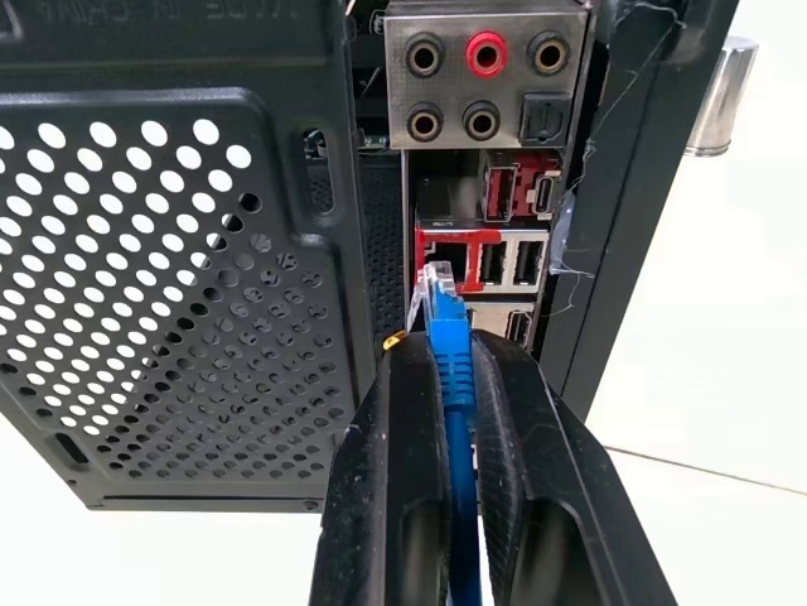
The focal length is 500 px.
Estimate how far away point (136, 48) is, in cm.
9.3
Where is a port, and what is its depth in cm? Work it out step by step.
Pixel: (492, 268)
Edge pixels: (490, 283), (494, 244)
Size in pixels = sqrt((494 - 490)**2 + (283 - 244)**2) = 39 px
True size ~ 1.0 cm
Depth = focal length * true size / size in pixels = 500 * 1.0 / 39 = 12.8 cm
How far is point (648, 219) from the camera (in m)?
0.114
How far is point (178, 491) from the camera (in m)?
0.191
